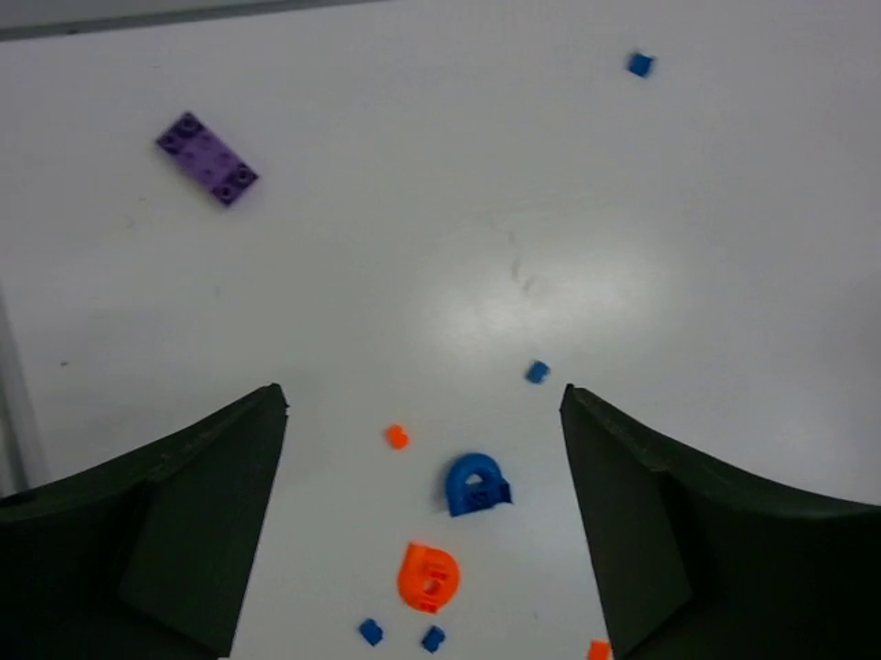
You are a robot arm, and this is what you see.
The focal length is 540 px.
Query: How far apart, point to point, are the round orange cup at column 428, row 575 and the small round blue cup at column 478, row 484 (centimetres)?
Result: Roughly 7.5 centimetres.
